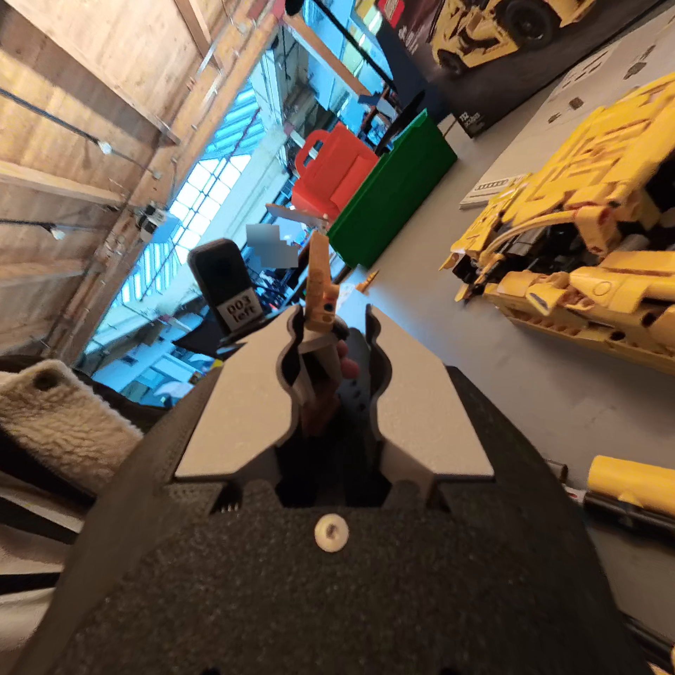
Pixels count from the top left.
the red bin near column 332, row 171 or the green bin near column 391, row 193 farther away = the red bin
point column 74, row 105 or point column 227, row 5 farther away = point column 227, row 5
point column 44, row 38 or point column 103, row 124 farther away = point column 103, row 124
point column 297, row 320 or point column 121, row 71 farther away = point column 121, row 71
distance from camera to point column 251, row 393 = 0.08 metres
the green bin near column 391, row 193 distance from the red bin near column 332, row 171 = 0.59 metres
Euclidean distance point column 121, row 71 to point column 44, row 38 = 0.90 metres
